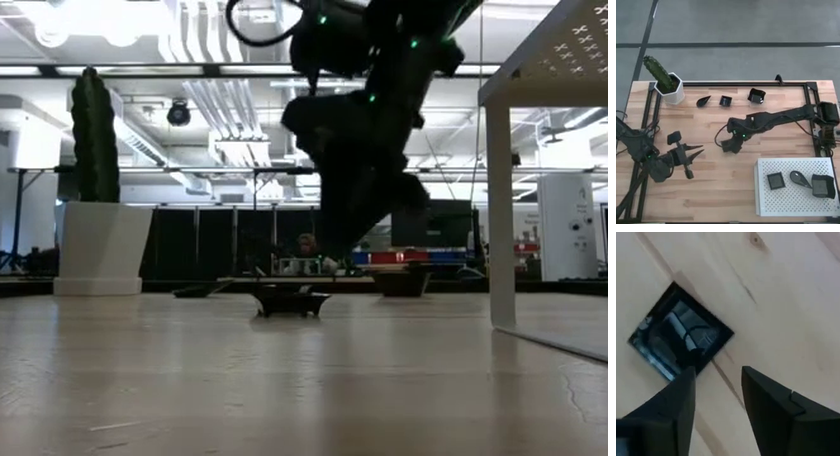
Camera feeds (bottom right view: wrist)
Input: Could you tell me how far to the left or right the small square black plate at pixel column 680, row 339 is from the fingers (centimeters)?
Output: Left by 3.0 cm.
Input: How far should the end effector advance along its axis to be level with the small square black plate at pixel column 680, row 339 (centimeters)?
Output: 6.3 cm.
